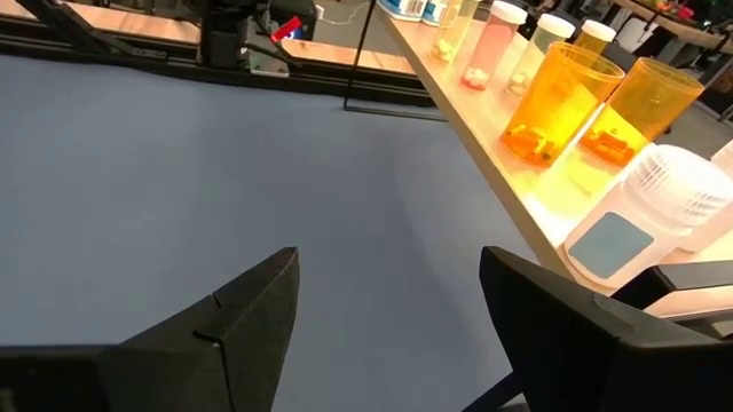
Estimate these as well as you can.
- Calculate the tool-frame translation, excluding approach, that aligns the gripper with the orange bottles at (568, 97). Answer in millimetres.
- right by 106 mm, then up by 38 mm
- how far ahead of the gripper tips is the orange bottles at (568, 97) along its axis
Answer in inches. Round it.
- 5 in
